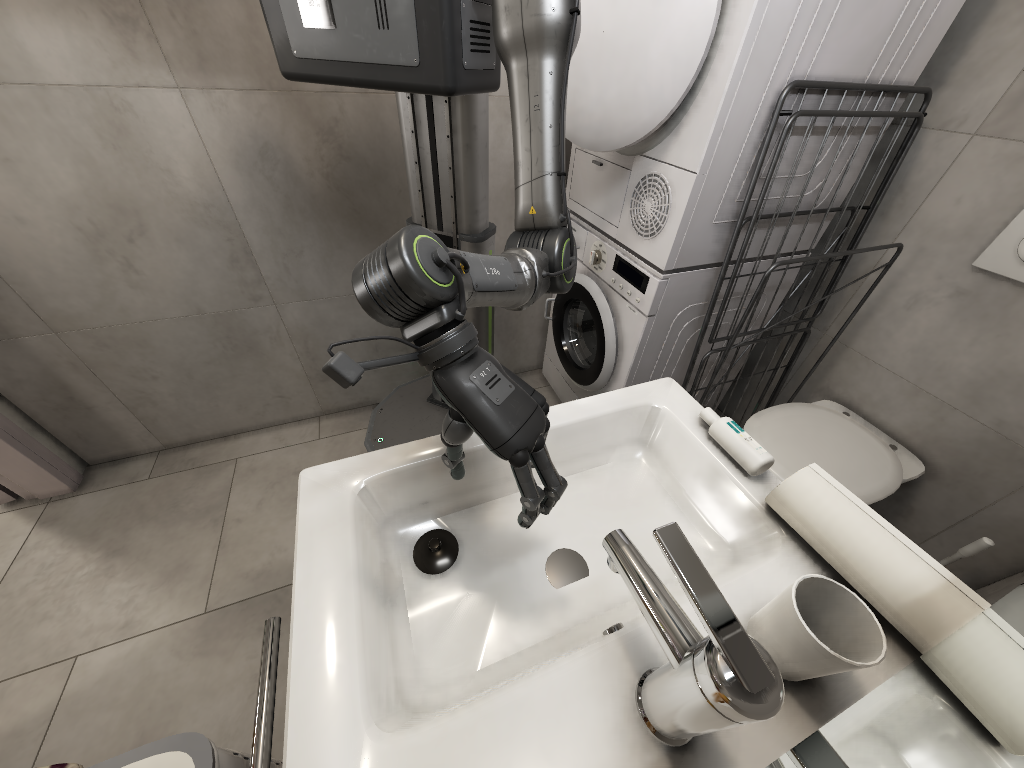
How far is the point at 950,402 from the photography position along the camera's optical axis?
1.05 metres

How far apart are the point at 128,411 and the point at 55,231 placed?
2.197ft

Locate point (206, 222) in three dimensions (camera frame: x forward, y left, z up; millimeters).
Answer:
(1078, 912, 482)

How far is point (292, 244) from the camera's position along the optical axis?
3.920ft

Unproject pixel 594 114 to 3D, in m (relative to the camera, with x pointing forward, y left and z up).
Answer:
(0.907, -0.207, 0.678)

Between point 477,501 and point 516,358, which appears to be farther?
point 516,358

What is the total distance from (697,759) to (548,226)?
0.62 m

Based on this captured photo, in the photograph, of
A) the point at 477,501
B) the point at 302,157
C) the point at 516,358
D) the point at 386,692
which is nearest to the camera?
the point at 386,692

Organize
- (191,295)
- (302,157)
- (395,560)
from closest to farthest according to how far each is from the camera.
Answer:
(395,560) < (302,157) < (191,295)

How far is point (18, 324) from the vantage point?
1073 millimetres

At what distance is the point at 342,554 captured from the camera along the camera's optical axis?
400 millimetres

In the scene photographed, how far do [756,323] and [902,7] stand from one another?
2.641 ft

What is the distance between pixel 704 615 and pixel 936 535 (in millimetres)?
1565

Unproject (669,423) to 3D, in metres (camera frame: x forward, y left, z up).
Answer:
(0.591, -0.258, -0.065)

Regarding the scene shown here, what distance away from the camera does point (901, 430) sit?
1.17 m

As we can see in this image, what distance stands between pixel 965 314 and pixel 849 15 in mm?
833

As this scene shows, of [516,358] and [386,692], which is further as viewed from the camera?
[516,358]

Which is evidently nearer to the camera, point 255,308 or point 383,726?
point 383,726

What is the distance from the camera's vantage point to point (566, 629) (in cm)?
43.6

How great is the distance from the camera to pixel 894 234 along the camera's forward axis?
1.09 meters

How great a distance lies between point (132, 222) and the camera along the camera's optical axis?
1.02m

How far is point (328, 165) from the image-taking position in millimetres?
1095

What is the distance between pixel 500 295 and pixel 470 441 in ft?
0.70
